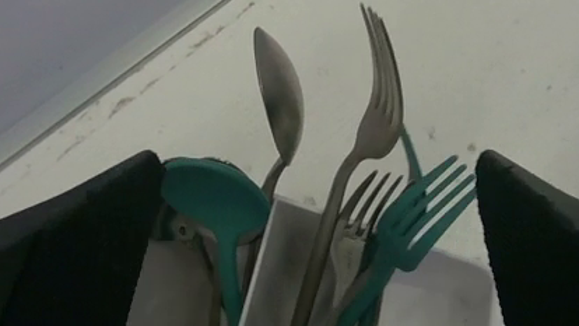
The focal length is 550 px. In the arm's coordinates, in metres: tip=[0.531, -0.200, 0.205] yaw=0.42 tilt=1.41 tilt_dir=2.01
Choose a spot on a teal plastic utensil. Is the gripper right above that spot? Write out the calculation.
Teal plastic utensil: pixel (210, 192)
Going straight down, the gripper lands at: (338, 286)
Offset right in the picture ≈ -0.040 m
Offset up in the picture ≈ 0.017 m
Picture right, in the arm's axes = (cos(yaw), sin(yaw)) = (cos(0.42), sin(0.42)) = (0.913, 0.408)
Picture up, in the arm's axes = (-sin(yaw), cos(yaw)) = (-0.408, 0.913)
Move = offset right * picture right + offset up * picture up = -0.040 * (0.913, 0.408) + 0.017 * (-0.408, 0.913) = (-0.043, -0.001) m
Goal = tip + move = (0.531, -0.200) + (-0.043, -0.001) = (0.488, -0.201) m
Length of the move = sqrt((-0.043)^2 + (-0.001)^2) = 0.043 m
Lined up (within 0.02 m)? 0.043 >= 0.02, so no
